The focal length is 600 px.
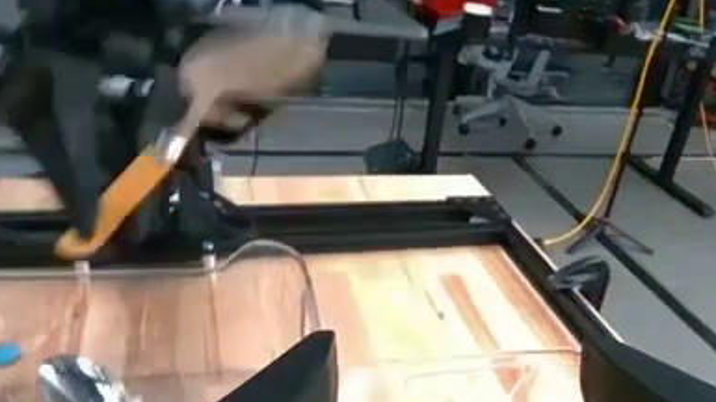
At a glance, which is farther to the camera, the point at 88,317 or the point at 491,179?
the point at 491,179

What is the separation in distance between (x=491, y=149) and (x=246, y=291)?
2874mm

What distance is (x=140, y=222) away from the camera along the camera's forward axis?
0.57 m

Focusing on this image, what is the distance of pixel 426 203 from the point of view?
0.70 meters

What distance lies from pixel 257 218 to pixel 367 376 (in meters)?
0.25

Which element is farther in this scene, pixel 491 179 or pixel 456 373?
pixel 491 179

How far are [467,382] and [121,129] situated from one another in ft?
1.00

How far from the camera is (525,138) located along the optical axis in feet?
11.04

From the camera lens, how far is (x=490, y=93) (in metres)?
3.47

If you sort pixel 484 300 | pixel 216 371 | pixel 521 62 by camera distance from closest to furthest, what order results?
pixel 216 371 < pixel 484 300 < pixel 521 62

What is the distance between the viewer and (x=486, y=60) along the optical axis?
11.015ft

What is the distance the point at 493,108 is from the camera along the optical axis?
341.8 centimetres

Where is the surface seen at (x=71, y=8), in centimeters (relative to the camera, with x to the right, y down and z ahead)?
(-12.4, -8.3, 28.3)

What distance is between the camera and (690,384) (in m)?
0.08

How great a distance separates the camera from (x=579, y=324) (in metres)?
0.52

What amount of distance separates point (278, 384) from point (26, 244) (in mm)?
543

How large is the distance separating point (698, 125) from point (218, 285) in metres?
3.99

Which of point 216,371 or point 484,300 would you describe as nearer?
point 216,371

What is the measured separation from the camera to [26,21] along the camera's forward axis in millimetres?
285

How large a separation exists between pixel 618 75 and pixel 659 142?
1.589ft

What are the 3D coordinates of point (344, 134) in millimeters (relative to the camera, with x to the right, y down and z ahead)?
(-57, -337, 3190)

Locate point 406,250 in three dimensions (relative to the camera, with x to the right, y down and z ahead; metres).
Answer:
(0.052, 0.053, 0.629)

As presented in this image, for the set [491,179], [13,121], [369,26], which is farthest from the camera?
[491,179]
